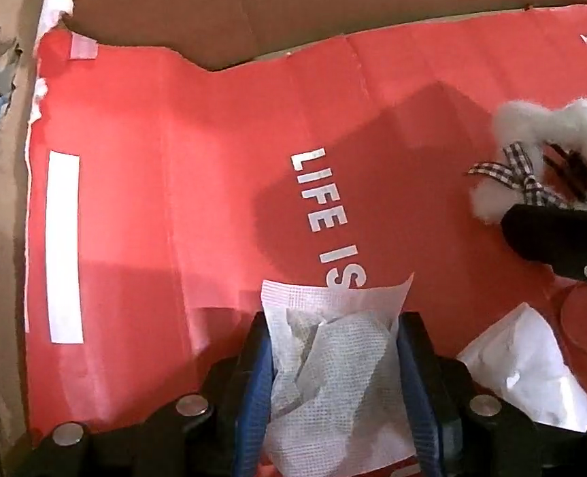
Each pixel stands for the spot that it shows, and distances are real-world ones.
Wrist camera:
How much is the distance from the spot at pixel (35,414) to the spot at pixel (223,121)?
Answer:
Around 12.4 centimetres.
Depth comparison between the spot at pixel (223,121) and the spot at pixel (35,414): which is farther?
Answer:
The spot at pixel (223,121).
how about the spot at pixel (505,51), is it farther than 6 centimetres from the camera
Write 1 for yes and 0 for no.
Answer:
1
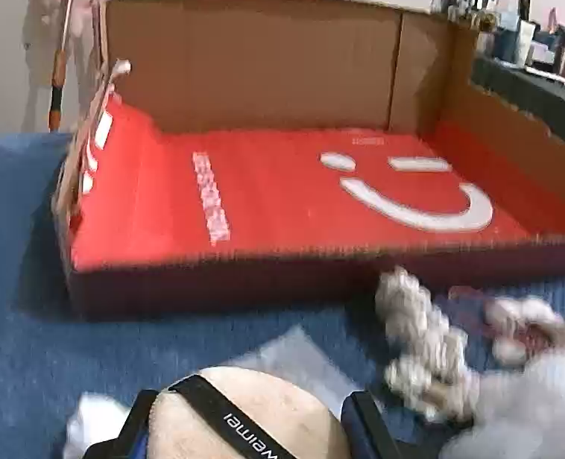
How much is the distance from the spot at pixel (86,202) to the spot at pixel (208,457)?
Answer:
Around 18.7 centimetres.
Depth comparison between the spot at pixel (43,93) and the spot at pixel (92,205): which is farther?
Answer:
The spot at pixel (43,93).
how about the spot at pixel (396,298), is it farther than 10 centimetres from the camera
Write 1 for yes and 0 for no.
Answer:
1
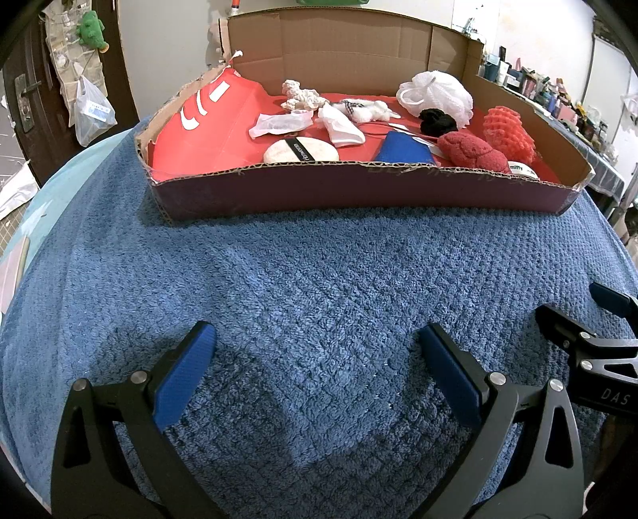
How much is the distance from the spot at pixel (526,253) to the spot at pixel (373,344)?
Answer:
Around 13.5 centimetres.
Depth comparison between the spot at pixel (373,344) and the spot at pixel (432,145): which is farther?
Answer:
The spot at pixel (432,145).
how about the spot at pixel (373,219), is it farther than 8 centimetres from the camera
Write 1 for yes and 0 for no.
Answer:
1
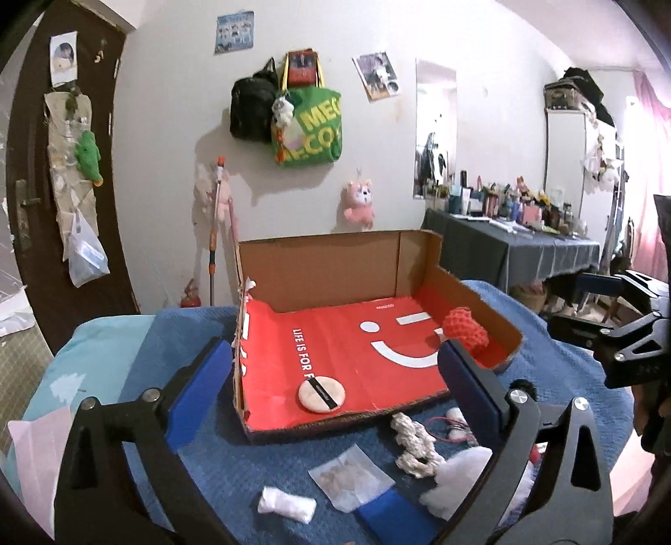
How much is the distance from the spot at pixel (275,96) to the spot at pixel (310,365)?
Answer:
Around 107.0 centimetres.
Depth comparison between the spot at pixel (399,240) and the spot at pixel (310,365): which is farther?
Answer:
The spot at pixel (399,240).
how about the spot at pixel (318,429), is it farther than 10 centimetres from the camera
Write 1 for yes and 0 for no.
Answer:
1
